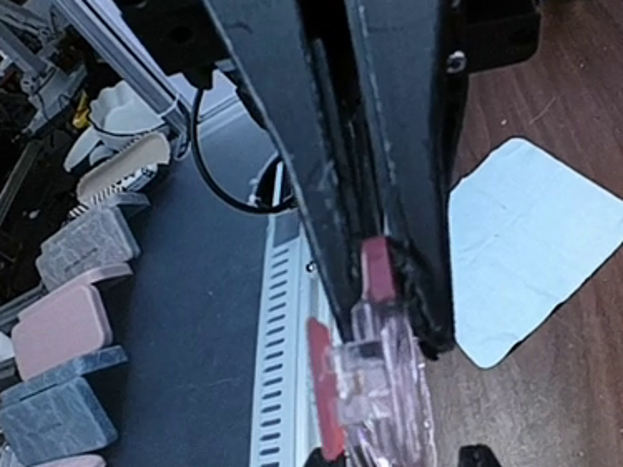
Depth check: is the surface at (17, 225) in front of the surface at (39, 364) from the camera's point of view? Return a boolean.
False
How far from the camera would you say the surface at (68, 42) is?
117.1 cm
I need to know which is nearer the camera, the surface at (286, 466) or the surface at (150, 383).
The surface at (286, 466)
